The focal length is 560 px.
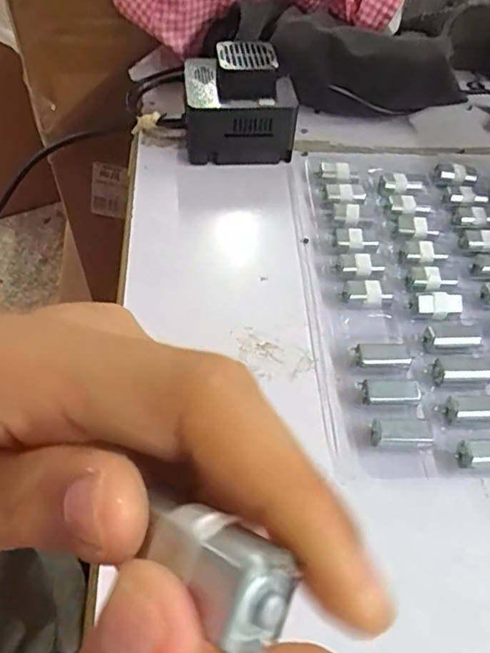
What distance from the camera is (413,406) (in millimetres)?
290

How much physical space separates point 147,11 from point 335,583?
501mm

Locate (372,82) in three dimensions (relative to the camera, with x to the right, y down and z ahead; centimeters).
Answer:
(9.6, -18.2, 44.4)

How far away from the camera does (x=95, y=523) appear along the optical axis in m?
0.075

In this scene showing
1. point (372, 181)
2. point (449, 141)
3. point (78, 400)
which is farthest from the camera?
point (449, 141)

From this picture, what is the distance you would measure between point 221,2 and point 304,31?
7.9 centimetres

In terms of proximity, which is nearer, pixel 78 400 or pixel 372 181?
pixel 78 400

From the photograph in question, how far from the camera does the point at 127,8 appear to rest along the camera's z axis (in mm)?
478

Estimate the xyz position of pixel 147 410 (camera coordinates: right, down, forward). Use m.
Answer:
(-0.015, 0.013, 0.086)

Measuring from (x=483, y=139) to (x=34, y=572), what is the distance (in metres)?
0.465

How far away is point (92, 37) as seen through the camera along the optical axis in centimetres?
49.6

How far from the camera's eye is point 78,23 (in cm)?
49.2

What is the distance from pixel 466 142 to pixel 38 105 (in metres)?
0.394

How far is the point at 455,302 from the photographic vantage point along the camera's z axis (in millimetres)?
331

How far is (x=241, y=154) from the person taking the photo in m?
0.420

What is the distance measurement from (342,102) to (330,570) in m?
0.444

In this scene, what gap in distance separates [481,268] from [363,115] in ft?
0.596

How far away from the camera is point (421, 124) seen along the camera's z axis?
491 millimetres

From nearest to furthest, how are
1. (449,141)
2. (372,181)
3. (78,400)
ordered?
(78,400) < (372,181) < (449,141)

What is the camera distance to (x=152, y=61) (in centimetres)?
51.5

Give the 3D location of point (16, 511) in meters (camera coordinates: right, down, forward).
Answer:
(-0.037, 0.031, 0.088)
